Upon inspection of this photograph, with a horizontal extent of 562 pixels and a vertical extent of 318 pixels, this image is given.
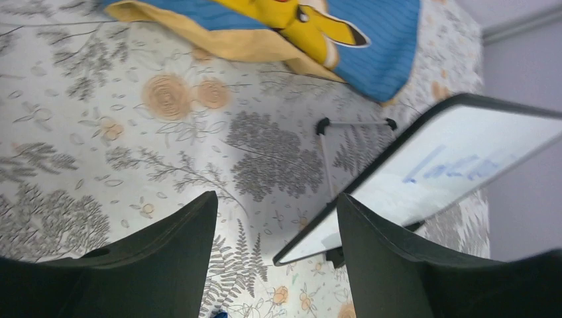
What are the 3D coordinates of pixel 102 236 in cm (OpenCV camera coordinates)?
(-13.0, 5.4, 20.4)

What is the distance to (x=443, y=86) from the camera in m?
0.551

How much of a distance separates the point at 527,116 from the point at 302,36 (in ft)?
0.682

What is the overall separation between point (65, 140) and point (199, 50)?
13.0 centimetres

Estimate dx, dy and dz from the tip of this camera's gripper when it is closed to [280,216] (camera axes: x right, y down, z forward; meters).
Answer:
(0.000, 0.039, 0.149)

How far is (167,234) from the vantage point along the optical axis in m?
0.088

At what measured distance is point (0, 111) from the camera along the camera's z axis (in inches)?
6.92

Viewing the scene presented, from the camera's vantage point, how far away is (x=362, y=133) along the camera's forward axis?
391 mm

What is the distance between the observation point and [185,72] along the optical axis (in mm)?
248

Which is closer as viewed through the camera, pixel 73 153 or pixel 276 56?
pixel 73 153

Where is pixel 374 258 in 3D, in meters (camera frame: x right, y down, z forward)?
(0.029, 0.031, 0.091)

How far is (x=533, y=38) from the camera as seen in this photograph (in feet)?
2.204

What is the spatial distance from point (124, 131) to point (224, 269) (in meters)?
0.145

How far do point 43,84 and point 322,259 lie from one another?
0.301m

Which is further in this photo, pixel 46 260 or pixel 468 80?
pixel 468 80

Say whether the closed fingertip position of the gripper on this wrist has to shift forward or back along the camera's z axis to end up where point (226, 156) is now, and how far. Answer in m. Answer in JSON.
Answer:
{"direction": "forward", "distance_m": 0.117}

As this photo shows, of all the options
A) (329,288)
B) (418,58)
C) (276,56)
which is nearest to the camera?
(276,56)

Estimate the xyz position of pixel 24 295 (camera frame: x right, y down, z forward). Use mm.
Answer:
(-37, 19, 40)

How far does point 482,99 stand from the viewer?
14.7cm

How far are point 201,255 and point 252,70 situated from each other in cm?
21.6

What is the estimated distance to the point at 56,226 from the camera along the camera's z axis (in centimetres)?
18.8

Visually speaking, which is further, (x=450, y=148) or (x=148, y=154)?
(x=148, y=154)

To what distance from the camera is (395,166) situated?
0.170 meters

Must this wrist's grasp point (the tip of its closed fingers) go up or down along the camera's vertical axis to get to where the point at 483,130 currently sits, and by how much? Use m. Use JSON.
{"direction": "up", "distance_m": 0.039}

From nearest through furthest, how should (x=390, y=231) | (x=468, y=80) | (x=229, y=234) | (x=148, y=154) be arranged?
1. (x=390, y=231)
2. (x=148, y=154)
3. (x=229, y=234)
4. (x=468, y=80)

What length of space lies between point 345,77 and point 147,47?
0.737ft

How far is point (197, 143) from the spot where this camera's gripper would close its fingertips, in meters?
0.129
